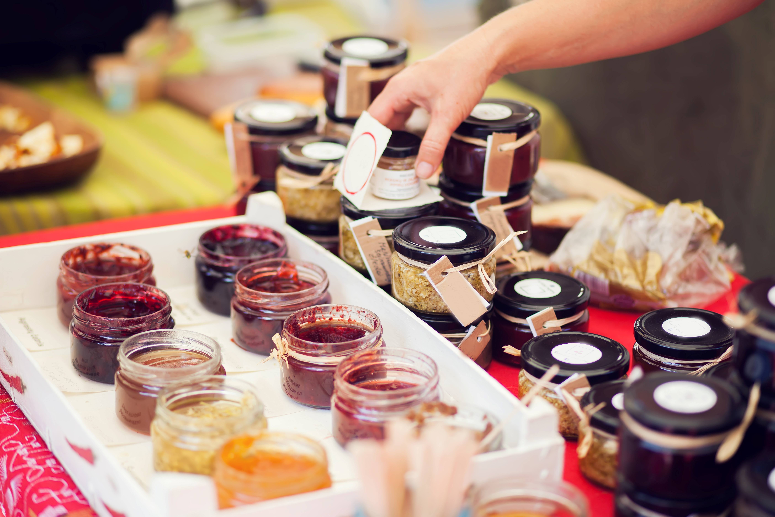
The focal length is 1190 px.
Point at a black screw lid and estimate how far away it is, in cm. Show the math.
Pixel: (683, 403)
Edges: (625, 398), (744, 409)
Size in pixels = √((744 − 625)² + (409 − 398)²) = 120 px
Real size ≈ 6.6 cm
Depth = focal length × real size / size in pixels = 1190 × 6.6 / 120 = 65.5 cm
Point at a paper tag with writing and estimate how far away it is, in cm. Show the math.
Pixel: (373, 250)
Edges: (361, 218), (386, 284)
Size in pixels = √((386 − 361)² + (284 − 218)²) = 71 px
Real size ≈ 5.4 cm
Depth = focal length × real size / size in pixels = 1190 × 5.4 / 71 = 90.5 cm
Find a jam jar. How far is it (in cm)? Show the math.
Pixel: (677, 436)
Edges: (657, 496), (697, 377)
Size in pixels = √((697 − 657)² + (496 − 377)²) = 126 px
Real size ≈ 6.9 cm
Depth = focal length × real size / size in pixels = 1190 × 6.9 / 126 = 65.2 cm
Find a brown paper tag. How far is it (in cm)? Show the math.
Pixel: (456, 292)
Edges: (432, 263), (477, 317)
Size in pixels = √((477 − 432)² + (317 − 263)²) = 70 px
Real size ≈ 4.8 cm
Depth = focal length × real size / size in pixels = 1190 × 4.8 / 70 = 81.6 cm
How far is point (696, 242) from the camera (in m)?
1.011
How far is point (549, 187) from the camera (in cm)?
117.2
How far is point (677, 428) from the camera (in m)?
0.641
